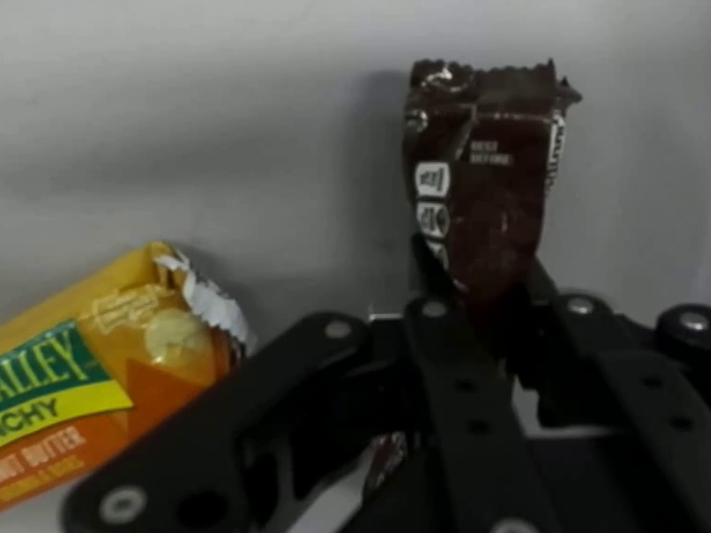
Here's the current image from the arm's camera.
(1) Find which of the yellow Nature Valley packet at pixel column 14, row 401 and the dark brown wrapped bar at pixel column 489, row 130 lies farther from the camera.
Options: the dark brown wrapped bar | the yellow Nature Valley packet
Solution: the yellow Nature Valley packet
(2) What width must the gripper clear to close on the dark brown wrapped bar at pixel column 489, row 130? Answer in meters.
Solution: 0.028 metres
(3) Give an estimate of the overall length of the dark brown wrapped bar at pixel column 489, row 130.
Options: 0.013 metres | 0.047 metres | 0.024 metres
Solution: 0.047 metres
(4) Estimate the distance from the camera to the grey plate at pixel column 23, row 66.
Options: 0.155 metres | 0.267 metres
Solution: 0.155 metres
